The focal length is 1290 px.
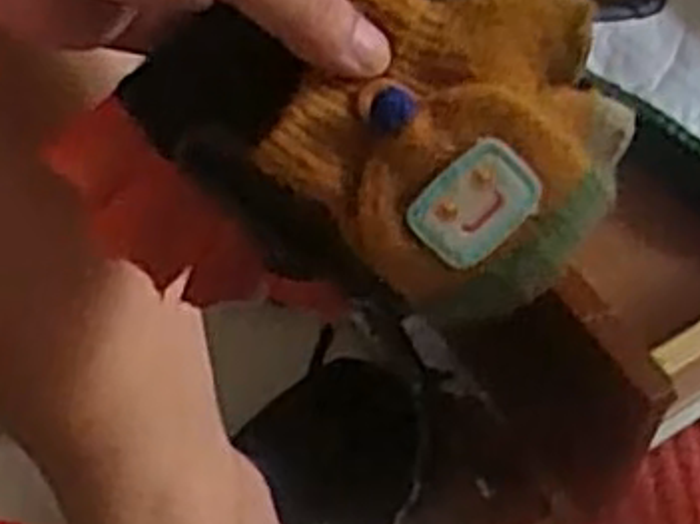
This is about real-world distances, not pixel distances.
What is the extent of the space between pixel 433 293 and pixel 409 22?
73mm

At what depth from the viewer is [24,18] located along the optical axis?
337 millimetres

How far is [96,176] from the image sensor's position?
370 mm

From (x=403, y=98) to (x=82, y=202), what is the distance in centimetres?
10.2

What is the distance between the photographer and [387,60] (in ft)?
1.134

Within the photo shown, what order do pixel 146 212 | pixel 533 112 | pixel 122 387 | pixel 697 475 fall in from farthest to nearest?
1. pixel 697 475
2. pixel 122 387
3. pixel 146 212
4. pixel 533 112

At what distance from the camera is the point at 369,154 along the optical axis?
340 millimetres

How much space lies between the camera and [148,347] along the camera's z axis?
47.0cm

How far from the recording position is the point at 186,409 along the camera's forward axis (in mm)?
504

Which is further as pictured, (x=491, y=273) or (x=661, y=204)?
(x=661, y=204)

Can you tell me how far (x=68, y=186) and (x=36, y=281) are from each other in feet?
0.244

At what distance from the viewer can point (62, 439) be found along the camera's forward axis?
0.495m

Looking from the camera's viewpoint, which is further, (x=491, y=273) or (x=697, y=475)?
(x=697, y=475)

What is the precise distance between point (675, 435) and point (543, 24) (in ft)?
1.253

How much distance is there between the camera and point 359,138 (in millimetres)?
341

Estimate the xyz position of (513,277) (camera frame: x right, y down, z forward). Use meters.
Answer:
(0.044, 0.004, 0.350)

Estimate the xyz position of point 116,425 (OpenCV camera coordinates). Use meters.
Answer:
(-0.087, 0.061, 0.489)

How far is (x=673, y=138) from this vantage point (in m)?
0.726

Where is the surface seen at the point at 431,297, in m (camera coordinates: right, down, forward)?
(0.022, 0.010, 0.353)

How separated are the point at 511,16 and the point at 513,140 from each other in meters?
0.034

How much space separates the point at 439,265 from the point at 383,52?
59 mm

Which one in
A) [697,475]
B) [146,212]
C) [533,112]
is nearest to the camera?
[533,112]

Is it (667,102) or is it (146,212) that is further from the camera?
(667,102)
